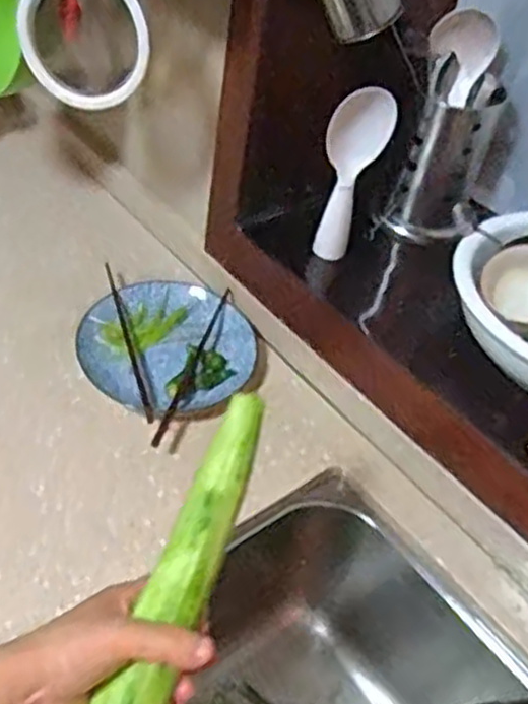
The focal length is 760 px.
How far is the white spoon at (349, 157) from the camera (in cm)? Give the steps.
Edges: (378, 86), (312, 251)
Physical span across the view ≈ 18.4 cm
Span in pixels = √((378 - 312)² + (251 - 86)²) = 178 px
Distance = focal length · physical span / span in pixels = 760 · 18.4 / 178 = 78.6 cm
